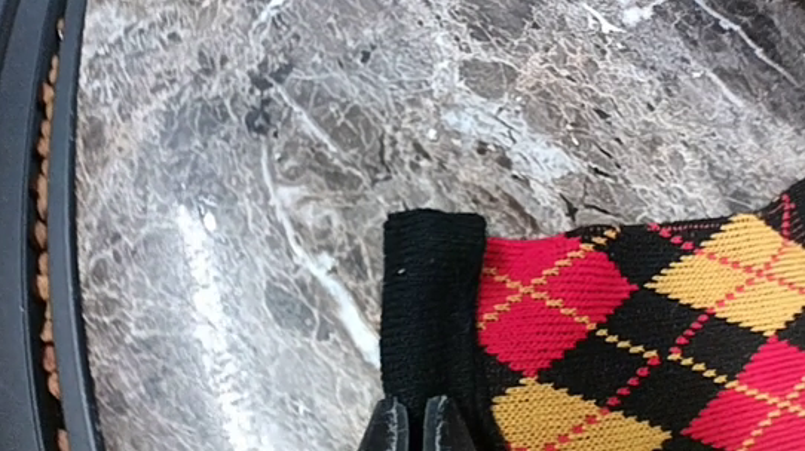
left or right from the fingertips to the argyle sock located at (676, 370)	Right.
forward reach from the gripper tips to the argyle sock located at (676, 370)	0.6cm.
